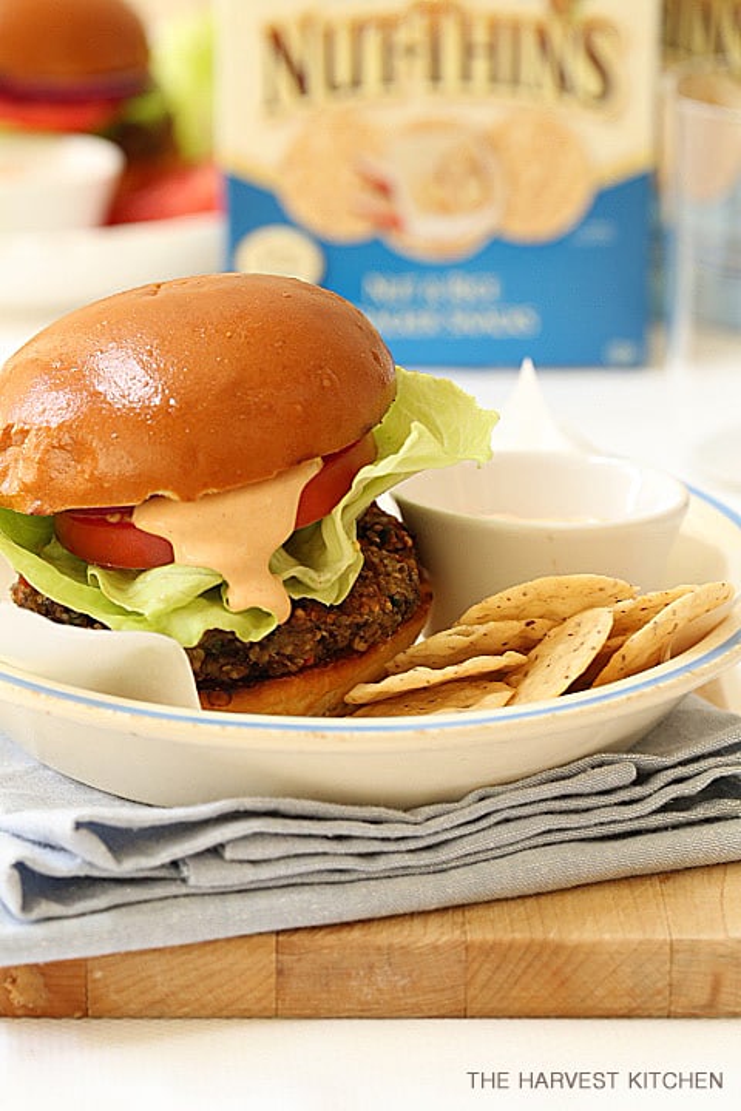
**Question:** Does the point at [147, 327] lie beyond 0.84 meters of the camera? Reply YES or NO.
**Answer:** NO.

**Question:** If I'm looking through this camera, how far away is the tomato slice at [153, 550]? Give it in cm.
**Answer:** 67.0 centimeters, roughly.

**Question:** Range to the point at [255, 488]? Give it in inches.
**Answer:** Roughly 26.3 inches from the viewpoint.

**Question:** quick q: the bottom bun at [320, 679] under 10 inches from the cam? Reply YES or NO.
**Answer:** NO.

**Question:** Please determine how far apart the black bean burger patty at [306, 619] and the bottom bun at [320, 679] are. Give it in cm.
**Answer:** ~1.5 centimeters

